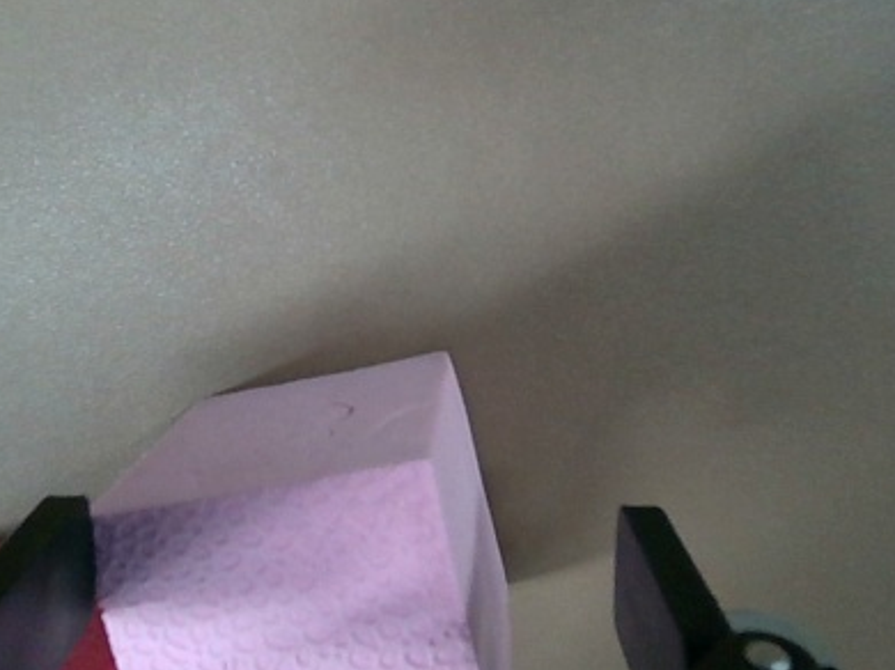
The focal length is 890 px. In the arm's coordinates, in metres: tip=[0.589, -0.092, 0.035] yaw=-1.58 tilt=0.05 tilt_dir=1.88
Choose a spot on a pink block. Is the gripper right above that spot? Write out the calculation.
Pink block: pixel (313, 616)
Where the gripper would land: (355, 550)
Gap right in the picture ≈ -0.004 m
Gap up in the picture ≈ 0.000 m
Picture right, in the arm's axes = (cos(yaw), sin(yaw)) = (cos(-1.58), sin(-1.58)) = (-0.009, -1.000)
Picture up, in the arm's axes = (-sin(yaw), cos(yaw)) = (1.000, -0.009)
Move = gap right * picture right + gap up * picture up = -0.004 * (-0.009, -1.000) + 0.000 * (1.000, -0.009) = (0.000, 0.004) m
Goal = tip + move = (0.589, -0.092) + (0.000, 0.004) = (0.589, -0.088) m
Length of the move = sqrt(0.000^2 + 0.004^2) = 0.004 m
Lined up (within 0.02 m)? 0.004 < 0.02, so yes
